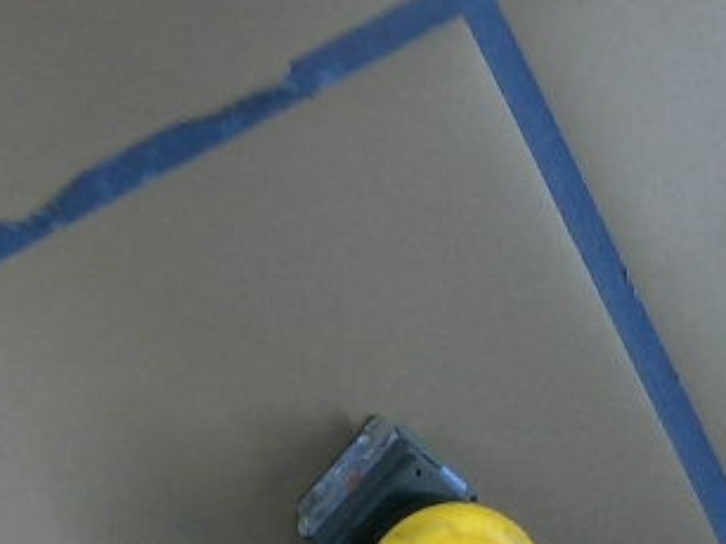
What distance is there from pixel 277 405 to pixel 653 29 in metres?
0.141

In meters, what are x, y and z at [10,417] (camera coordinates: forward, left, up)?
(0.272, 0.088, -0.036)

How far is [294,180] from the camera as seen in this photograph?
11.07 inches

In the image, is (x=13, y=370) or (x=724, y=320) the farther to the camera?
(x=724, y=320)

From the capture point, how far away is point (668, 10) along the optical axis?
29.8cm

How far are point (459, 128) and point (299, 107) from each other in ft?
0.141

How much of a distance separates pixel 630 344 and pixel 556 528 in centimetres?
5.4

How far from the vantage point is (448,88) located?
0.942ft

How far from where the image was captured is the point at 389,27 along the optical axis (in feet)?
0.926

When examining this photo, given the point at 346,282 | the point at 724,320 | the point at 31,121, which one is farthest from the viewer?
the point at 724,320

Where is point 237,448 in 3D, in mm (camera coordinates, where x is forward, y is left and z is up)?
(285, 33, -46)

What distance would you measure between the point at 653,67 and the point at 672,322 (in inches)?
2.74

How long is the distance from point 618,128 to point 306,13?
8.9cm

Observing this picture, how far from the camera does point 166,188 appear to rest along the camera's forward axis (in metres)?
0.274

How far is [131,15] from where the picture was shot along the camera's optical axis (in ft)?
0.880

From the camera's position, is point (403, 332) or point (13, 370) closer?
point (13, 370)

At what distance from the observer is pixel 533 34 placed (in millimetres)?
291

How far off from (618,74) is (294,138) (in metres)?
0.089

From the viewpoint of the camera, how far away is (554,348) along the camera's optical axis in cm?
30.1

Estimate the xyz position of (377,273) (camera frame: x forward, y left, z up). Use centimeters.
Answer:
(28.8, -0.4, 0.0)

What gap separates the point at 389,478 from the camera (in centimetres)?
25.9

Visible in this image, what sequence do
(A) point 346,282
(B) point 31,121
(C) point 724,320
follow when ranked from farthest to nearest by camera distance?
(C) point 724,320, (A) point 346,282, (B) point 31,121
